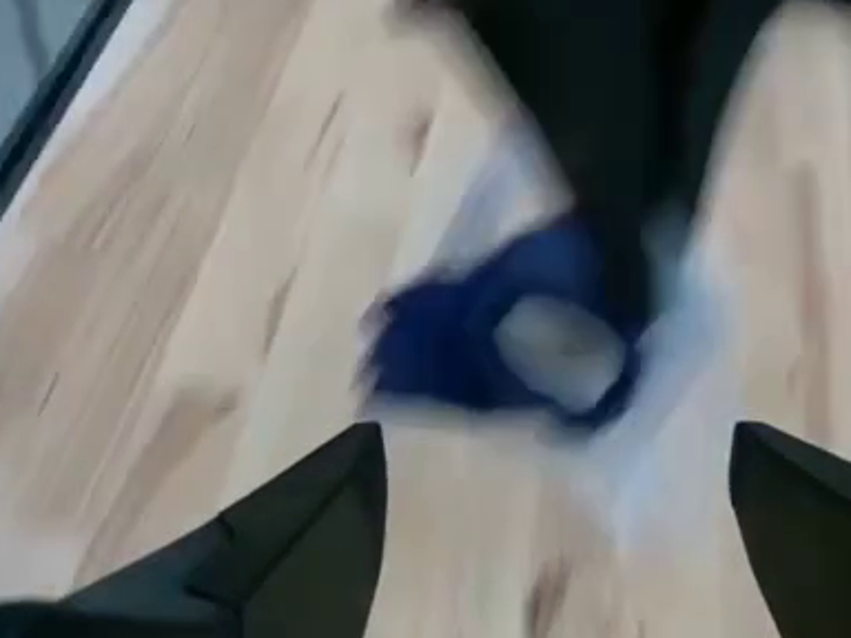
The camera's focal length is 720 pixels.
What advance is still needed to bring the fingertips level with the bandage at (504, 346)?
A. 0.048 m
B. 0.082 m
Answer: A
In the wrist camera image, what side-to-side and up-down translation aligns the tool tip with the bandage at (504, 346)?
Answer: 0.009 m left and 0.000 m up.
